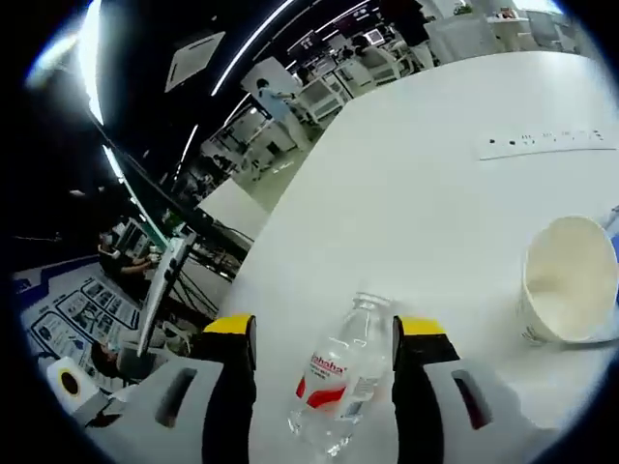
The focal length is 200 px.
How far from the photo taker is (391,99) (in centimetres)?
50.8

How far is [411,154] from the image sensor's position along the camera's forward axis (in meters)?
0.294

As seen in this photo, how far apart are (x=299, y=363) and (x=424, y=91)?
64.3 cm

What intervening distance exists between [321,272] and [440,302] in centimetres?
15.8

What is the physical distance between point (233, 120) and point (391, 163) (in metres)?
5.314

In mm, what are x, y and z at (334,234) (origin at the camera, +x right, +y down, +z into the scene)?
(20, 13, 298)

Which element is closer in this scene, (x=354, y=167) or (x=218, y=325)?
(x=218, y=325)

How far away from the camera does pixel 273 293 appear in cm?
30.3

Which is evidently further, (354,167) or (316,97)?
(316,97)

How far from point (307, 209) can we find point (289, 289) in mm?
170

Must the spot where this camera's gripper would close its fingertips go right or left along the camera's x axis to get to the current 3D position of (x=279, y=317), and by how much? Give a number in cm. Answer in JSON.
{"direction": "left", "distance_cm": 6.9}

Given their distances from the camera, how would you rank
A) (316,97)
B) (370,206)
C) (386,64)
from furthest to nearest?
1. (316,97)
2. (386,64)
3. (370,206)

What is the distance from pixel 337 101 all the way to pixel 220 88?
3720 mm

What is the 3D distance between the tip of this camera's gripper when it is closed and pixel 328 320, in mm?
98

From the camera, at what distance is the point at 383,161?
0.332 metres

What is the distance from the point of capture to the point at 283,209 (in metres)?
0.468

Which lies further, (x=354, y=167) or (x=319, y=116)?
(x=319, y=116)

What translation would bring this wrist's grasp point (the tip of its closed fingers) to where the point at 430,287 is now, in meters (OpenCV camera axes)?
(0.089, 0.001, 0.033)

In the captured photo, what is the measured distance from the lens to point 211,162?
445.8 cm

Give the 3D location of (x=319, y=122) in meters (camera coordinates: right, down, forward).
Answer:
(-0.011, -1.464, 2.639)

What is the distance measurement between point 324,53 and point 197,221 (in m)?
3.277

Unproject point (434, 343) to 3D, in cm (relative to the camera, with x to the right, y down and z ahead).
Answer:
(4.8, 5.0, 6.5)

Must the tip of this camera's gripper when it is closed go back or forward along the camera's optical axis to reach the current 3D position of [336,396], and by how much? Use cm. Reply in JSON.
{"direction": "back", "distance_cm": 2.7}

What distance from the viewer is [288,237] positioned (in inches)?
14.81

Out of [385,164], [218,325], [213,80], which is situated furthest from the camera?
[213,80]

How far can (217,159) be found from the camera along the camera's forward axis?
4500 mm

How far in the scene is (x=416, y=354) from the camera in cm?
6.3
